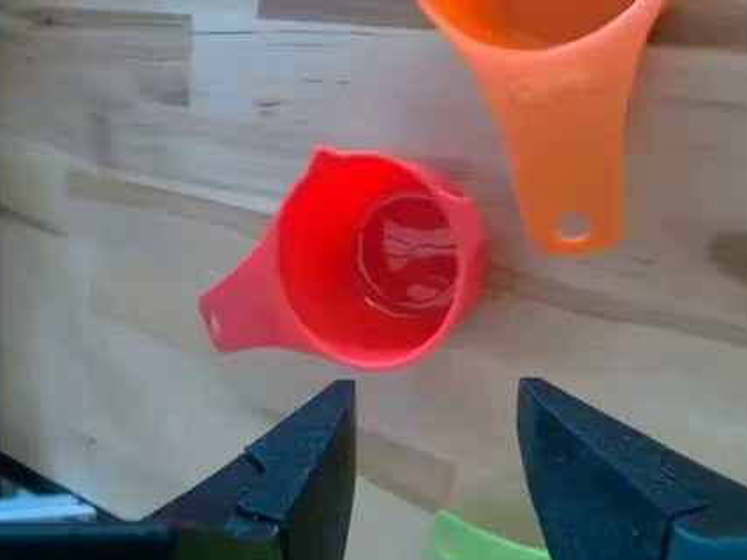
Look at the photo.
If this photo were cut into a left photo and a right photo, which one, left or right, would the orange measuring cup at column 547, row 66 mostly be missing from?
left
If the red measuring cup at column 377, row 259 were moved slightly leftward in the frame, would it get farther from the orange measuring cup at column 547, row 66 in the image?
yes
